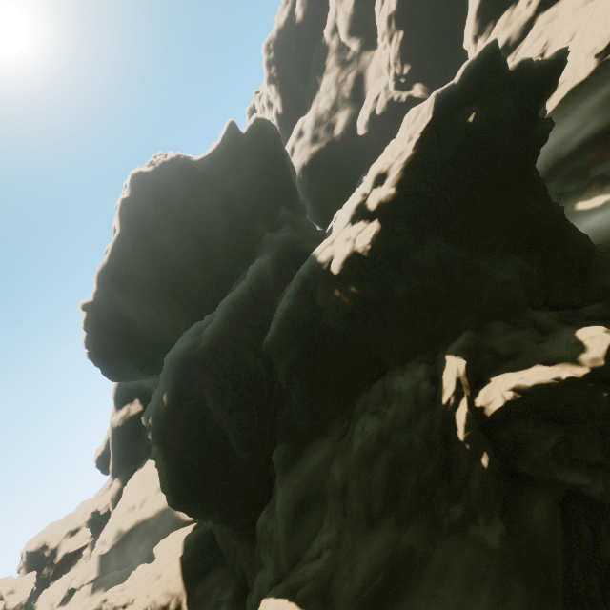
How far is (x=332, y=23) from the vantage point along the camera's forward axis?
73875 mm

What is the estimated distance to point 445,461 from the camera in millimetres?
15055

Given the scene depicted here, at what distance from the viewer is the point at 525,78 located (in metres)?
18.8

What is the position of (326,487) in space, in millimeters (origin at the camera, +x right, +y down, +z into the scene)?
(1430, 12174, 20344)

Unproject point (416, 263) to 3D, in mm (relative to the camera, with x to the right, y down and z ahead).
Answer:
(7657, -2859, 21031)

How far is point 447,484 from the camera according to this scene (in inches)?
582

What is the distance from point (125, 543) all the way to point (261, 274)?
86198 mm

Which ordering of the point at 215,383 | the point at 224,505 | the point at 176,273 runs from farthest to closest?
the point at 176,273 → the point at 224,505 → the point at 215,383

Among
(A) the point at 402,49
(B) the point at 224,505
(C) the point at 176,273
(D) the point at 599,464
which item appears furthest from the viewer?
(A) the point at 402,49

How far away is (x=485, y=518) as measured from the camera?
13.0m

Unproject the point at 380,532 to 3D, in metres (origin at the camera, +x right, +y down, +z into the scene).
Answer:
(3.92, 11.75, 15.77)

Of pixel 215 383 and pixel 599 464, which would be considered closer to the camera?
pixel 599 464

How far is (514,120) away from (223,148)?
127 ft

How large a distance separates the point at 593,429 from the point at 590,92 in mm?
30091

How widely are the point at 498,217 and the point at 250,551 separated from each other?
3637 cm

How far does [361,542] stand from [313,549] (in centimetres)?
346

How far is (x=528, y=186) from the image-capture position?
787 inches

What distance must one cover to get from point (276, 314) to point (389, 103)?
57811 mm

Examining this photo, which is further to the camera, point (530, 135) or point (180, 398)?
point (180, 398)

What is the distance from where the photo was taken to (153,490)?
3147 inches

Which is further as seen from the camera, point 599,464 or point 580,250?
point 580,250

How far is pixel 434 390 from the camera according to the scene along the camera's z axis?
16.5 metres

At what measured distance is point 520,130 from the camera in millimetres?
19109
